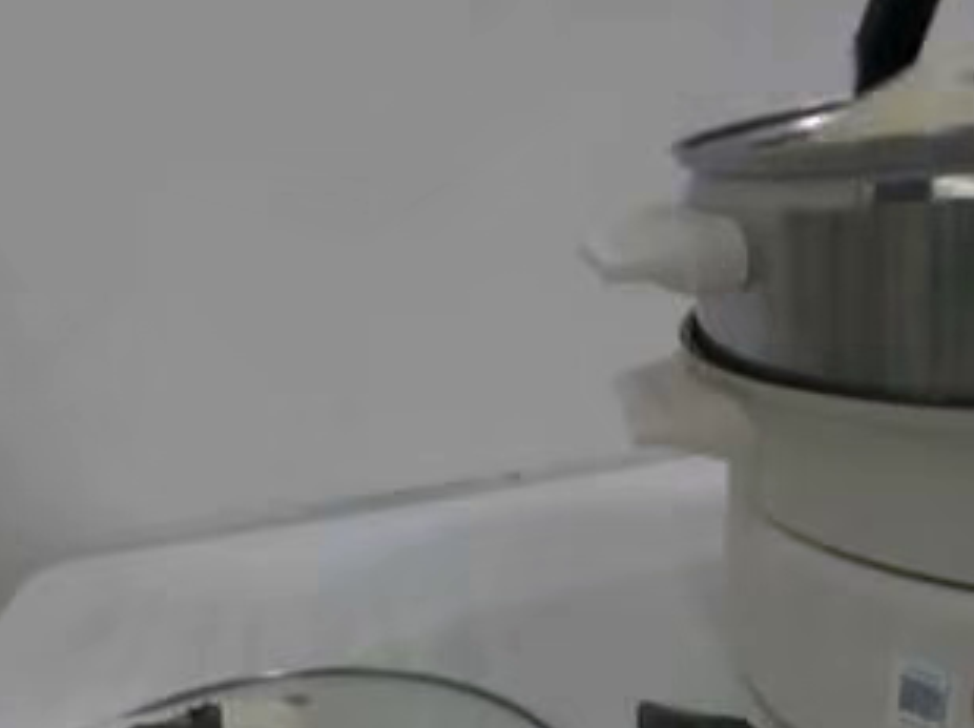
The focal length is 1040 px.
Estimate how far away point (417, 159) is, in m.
0.646
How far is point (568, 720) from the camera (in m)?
0.440
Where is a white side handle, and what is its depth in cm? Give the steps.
Position in the image: (672, 250)
Edge pixels: (599, 235), (748, 263)
Span in the image = sqrt((748 - 599)^2 + (263 - 235)^2) = 152 px
True span: about 5.3 cm
Depth = focal length * true span / span in the image = 1040 * 5.3 / 152 = 36.3 cm
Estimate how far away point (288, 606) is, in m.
0.594
